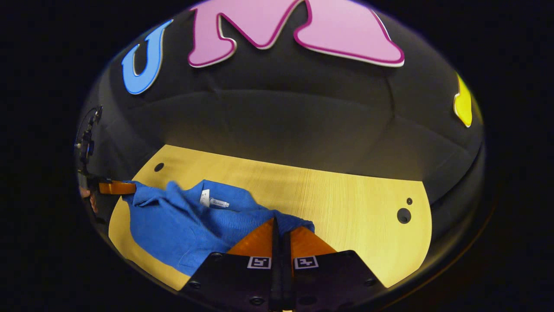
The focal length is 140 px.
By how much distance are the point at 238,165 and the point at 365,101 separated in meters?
0.398

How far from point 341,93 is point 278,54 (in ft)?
0.396

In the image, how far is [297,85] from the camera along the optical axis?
0.193 m

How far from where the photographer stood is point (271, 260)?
6.2 cm

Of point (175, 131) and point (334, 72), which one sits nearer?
point (334, 72)

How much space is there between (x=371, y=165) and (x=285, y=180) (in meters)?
0.248

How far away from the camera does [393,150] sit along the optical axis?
0.244 m

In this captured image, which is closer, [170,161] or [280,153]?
[280,153]

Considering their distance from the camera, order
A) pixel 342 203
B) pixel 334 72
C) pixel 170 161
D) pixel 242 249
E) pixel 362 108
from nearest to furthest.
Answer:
pixel 242 249, pixel 334 72, pixel 362 108, pixel 342 203, pixel 170 161

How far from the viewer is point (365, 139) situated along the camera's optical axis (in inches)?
9.83

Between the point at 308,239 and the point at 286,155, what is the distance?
295 mm

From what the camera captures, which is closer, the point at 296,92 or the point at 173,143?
the point at 296,92

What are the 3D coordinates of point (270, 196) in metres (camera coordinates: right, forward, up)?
(-0.018, 0.347, -0.107)

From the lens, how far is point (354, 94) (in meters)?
0.176

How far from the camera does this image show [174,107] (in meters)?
0.294

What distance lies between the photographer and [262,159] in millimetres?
426

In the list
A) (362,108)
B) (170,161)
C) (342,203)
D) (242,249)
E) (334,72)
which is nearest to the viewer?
(242,249)

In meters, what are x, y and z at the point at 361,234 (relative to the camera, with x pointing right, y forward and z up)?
(0.192, 0.231, -0.193)

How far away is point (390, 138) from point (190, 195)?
53.7cm

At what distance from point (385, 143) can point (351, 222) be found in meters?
0.220

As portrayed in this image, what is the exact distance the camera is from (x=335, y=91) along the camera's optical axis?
0.604 feet

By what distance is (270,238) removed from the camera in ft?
0.307

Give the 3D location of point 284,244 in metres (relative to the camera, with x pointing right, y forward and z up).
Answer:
(0.005, 0.086, -0.072)
